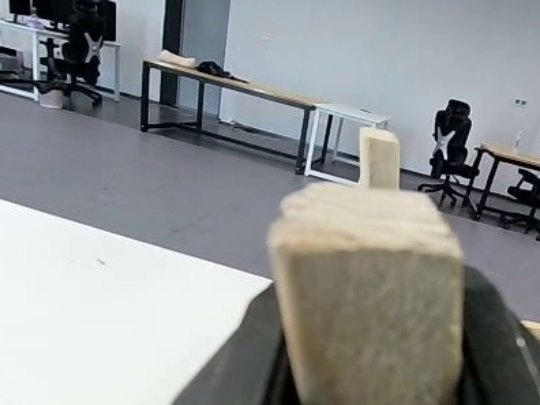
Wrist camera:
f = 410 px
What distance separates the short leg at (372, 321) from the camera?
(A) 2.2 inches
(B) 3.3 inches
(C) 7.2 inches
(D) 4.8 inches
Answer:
(A) 2.2 inches
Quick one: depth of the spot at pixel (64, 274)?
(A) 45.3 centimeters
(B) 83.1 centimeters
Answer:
(A) 45.3 centimeters
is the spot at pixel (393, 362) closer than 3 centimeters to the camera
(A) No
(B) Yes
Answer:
(A) No
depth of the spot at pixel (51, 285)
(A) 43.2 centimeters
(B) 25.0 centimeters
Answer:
(A) 43.2 centimeters
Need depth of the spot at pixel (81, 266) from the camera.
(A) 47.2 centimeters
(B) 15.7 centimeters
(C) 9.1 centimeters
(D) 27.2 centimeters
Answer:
(A) 47.2 centimeters
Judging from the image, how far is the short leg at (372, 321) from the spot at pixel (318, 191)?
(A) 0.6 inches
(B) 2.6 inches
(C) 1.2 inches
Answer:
(C) 1.2 inches
